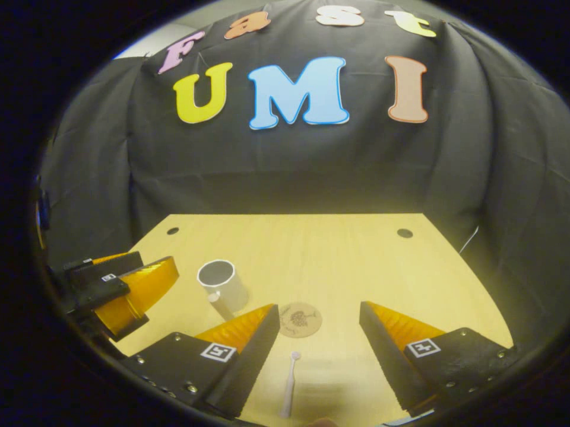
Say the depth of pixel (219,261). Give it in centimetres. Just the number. 34.6
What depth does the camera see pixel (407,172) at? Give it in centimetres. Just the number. 55.4
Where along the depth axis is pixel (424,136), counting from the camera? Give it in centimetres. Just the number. 46.9
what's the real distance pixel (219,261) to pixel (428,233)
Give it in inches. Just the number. 23.6
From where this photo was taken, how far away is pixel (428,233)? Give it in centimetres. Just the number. 47.8
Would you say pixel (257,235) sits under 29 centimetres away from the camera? no
